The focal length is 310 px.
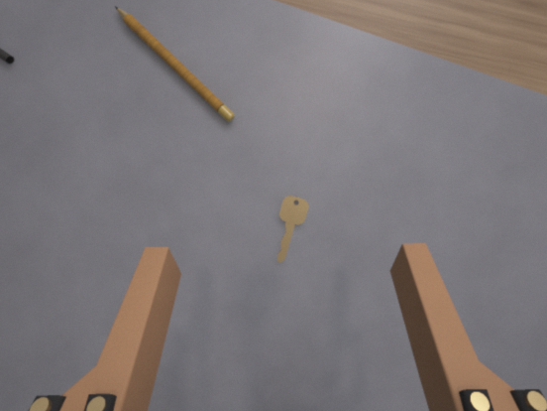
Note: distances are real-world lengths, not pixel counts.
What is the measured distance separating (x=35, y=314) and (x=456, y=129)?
358mm

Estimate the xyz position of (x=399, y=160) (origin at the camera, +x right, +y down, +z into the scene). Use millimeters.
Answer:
(96, -34, 231)

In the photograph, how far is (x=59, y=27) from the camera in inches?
9.25

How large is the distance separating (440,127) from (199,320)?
0.780 ft

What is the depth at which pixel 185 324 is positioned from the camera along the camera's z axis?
0.248 m

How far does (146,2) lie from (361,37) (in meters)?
0.160

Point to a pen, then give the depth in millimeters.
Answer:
[176,66], 226 millimeters

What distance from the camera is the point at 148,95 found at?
0.236 metres

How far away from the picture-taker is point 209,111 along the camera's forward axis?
0.770 ft

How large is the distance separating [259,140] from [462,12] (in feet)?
0.576

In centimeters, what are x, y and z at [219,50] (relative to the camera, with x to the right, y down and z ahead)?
(-3.9, -11.5, 23.1)

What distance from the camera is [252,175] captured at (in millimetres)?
237

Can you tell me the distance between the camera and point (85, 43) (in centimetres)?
23.5

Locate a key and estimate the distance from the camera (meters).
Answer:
[290,219], 0.235 meters

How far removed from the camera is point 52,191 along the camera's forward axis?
0.245m

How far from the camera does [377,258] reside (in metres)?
0.238
